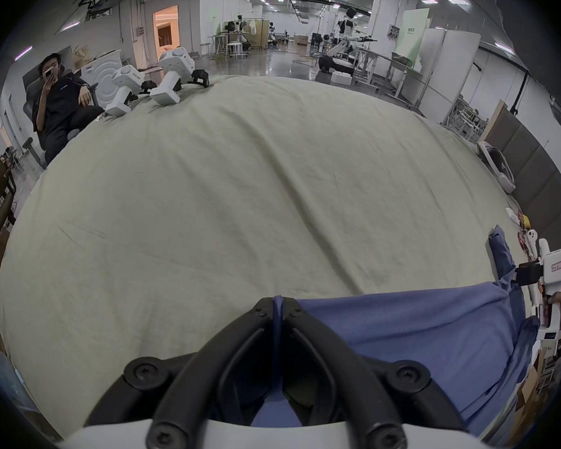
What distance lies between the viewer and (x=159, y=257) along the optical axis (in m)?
0.164

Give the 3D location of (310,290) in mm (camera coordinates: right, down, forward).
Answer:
(28, 62, 163)

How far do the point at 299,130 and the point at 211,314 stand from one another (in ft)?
1.077

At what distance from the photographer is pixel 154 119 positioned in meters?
0.343

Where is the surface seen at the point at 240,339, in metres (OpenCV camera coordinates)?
(-0.017, 0.049, 0.068)

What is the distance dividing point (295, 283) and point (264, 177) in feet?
0.468

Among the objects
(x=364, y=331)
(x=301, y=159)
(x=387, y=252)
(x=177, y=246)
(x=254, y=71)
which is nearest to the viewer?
(x=364, y=331)

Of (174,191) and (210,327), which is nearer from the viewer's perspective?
(210,327)

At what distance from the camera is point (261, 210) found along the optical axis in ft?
0.680

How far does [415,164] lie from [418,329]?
1.088ft

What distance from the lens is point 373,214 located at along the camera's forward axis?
0.727 ft

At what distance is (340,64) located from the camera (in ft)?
7.908

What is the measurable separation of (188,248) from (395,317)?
0.713ft

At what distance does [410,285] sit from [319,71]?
4.119 meters

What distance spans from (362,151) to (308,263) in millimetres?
250

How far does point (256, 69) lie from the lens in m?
2.624

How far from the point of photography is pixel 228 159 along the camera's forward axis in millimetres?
253

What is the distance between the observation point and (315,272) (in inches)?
6.81

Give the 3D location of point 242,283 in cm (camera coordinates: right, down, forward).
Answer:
(-3.5, 5.5, 16.1)

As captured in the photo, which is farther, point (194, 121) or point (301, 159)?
point (194, 121)

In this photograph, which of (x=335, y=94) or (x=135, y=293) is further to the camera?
(x=335, y=94)

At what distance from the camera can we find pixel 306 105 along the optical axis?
1.330 ft

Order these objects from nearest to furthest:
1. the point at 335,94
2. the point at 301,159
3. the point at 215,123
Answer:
the point at 301,159 → the point at 215,123 → the point at 335,94
